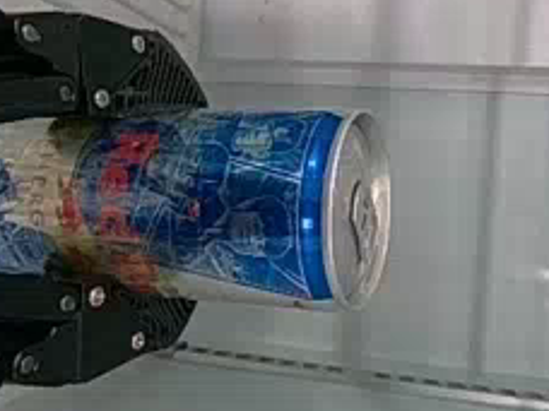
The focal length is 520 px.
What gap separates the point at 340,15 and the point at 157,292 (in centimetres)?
23.7

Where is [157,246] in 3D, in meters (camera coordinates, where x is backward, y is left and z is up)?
(-0.139, 0.028, -0.010)

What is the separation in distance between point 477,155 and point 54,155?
243mm

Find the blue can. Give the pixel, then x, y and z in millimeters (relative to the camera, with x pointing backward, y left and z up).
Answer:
[237, 205], at (-130, 8, 0)

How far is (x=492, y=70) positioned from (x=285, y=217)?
23.5 centimetres

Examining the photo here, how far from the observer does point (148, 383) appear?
0.29 m

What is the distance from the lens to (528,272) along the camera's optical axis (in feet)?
0.99

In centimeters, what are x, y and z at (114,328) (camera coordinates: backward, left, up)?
(-14.9, 4.1, -3.3)

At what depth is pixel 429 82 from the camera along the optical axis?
317 millimetres

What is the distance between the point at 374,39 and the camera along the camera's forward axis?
0.32 meters

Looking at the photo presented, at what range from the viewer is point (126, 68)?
0.15 meters

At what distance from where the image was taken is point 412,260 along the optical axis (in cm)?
32.5

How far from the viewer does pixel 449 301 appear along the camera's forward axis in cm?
31.9

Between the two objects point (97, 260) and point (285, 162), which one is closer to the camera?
point (285, 162)

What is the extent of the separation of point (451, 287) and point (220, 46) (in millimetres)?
217

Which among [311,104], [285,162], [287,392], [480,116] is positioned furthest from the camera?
[311,104]

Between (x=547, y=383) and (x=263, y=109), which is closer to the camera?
(x=547, y=383)

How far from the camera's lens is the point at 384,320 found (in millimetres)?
331
